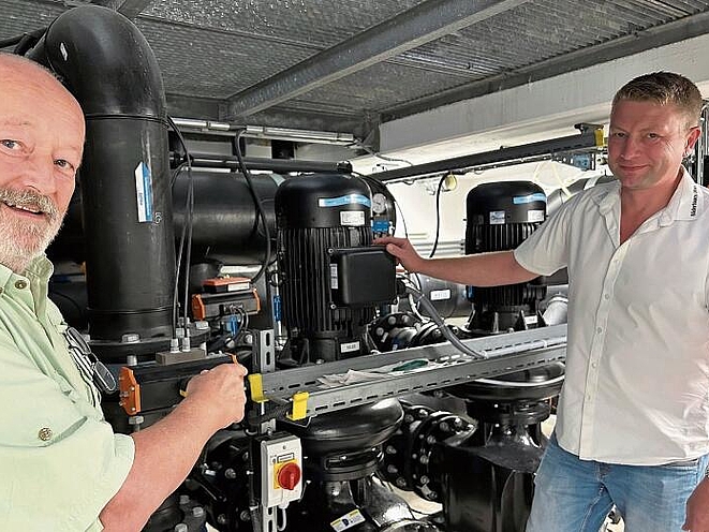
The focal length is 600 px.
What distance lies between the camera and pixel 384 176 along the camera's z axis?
9.61 ft

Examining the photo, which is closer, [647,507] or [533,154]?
[647,507]

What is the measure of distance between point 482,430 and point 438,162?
113 centimetres

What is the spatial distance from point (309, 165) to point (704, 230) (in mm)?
1455

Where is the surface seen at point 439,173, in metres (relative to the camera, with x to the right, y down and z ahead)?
(0.37, -0.41, 2.62)

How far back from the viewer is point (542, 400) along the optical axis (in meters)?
1.94

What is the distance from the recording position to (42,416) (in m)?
0.63

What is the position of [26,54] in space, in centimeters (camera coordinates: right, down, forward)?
(-73, -47, 131)

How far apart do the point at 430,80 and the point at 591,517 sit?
5.24ft

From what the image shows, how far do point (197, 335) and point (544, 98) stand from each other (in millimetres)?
1597

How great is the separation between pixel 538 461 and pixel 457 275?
0.64 meters

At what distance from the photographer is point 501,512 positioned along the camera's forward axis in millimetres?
1751

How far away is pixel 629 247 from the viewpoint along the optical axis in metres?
1.32

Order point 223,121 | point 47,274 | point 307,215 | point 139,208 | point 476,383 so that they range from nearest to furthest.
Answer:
1. point 47,274
2. point 139,208
3. point 307,215
4. point 476,383
5. point 223,121

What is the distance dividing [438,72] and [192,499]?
1.64 metres

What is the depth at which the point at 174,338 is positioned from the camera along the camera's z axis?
1.27 metres

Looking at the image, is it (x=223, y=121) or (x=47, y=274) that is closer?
(x=47, y=274)

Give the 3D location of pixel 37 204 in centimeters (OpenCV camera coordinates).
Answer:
(-43, -8, 79)

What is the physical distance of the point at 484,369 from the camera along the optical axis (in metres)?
1.58

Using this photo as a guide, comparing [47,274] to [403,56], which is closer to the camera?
[47,274]

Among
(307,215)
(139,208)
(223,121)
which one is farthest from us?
(223,121)

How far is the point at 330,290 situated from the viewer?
1526mm

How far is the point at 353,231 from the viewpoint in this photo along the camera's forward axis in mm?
1581
